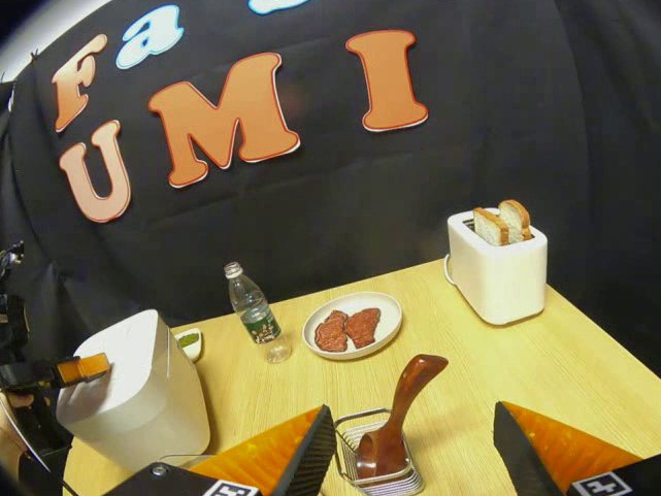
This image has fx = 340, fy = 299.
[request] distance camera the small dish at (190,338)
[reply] It's about 80.3 cm away.
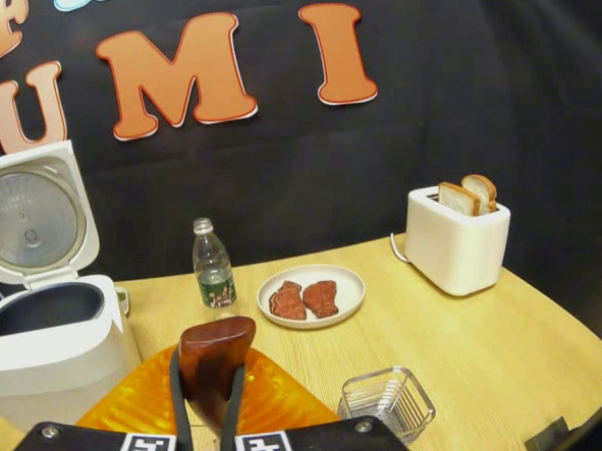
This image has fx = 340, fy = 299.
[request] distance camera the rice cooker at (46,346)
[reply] It's about 24.0 cm away.
